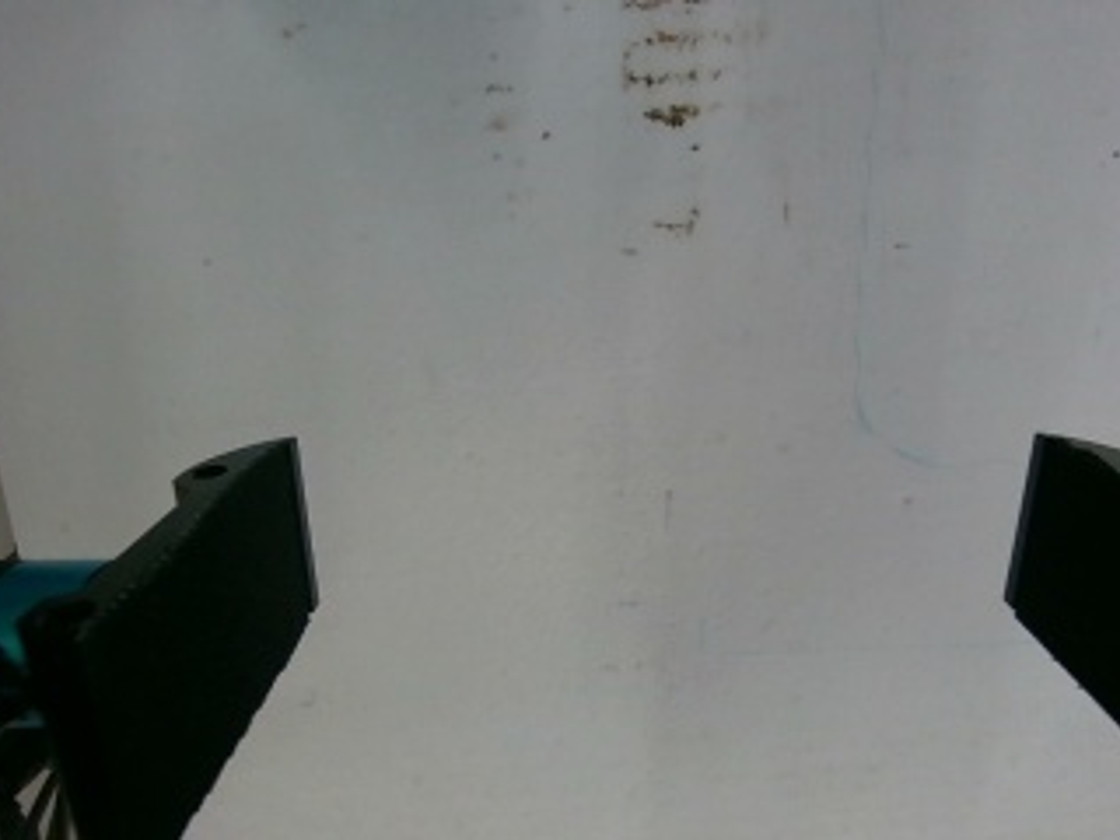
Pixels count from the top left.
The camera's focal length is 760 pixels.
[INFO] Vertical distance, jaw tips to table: 15 centimeters
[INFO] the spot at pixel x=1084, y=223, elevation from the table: 0 centimeters
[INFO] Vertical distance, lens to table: 25 centimeters
